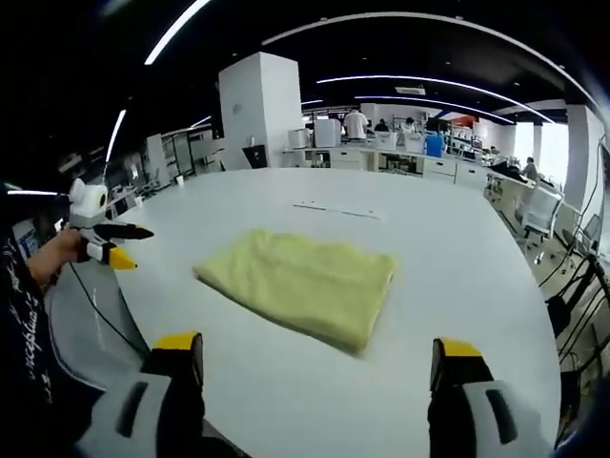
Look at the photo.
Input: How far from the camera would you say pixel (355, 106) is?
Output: 5.362 meters.
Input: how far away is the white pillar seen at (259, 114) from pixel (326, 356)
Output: 2.923 meters.
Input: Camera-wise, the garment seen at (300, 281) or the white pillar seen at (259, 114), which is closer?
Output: The garment.
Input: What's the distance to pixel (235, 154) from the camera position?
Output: 2.754 meters.
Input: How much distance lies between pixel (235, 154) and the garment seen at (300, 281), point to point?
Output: 3.085 meters.
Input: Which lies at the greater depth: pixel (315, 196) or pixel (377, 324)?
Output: Pixel (315, 196).
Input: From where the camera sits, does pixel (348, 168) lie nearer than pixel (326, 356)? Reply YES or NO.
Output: NO.
